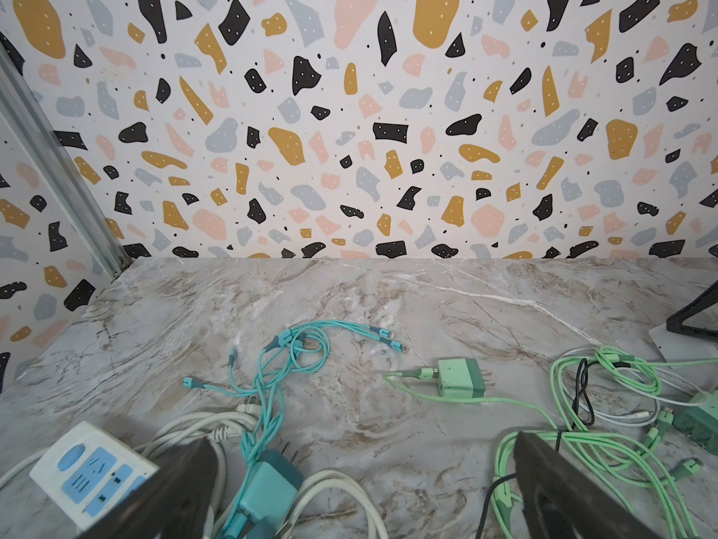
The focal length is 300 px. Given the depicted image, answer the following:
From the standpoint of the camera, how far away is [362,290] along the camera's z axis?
0.486 metres

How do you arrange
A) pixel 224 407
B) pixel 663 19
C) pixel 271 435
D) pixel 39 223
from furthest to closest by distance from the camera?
pixel 39 223 > pixel 663 19 > pixel 224 407 > pixel 271 435

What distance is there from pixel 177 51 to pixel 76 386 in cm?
42.4

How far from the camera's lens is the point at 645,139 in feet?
1.455

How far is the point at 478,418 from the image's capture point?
1.049 ft

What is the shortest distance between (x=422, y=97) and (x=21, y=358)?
0.687m

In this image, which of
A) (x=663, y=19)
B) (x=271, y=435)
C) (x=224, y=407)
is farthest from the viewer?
(x=663, y=19)

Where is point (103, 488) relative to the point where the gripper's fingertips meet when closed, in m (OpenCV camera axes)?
(-0.206, 0.109, 0.146)

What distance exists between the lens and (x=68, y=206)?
0.518 meters

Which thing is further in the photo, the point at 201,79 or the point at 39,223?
the point at 39,223

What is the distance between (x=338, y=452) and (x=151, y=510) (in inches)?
10.39

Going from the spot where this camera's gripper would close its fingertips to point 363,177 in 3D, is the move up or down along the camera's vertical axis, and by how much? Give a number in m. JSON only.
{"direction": "up", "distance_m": 0.196}

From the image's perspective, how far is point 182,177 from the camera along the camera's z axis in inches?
20.40

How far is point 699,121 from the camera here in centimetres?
42.5

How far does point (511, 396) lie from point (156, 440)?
15.17 inches

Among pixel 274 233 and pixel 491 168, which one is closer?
pixel 491 168

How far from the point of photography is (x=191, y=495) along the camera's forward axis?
8.1cm

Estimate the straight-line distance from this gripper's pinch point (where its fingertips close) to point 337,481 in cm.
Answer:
20.2

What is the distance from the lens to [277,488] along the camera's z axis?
0.821 ft

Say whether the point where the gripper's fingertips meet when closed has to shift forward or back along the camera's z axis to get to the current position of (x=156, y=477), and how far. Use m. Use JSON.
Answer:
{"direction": "back", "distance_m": 0.018}

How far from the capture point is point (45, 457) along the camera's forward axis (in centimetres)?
27.7

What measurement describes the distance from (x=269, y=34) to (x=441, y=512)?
543 millimetres

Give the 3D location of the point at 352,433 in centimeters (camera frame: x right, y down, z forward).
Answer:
(-0.7, 16.2, 31.3)

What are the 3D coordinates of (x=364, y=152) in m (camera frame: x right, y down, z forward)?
(0.009, -0.173, 0.482)

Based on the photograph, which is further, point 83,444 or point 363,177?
point 363,177

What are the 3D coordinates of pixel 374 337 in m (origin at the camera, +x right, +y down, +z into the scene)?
(0.021, 0.087, 0.404)

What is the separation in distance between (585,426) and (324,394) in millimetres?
285
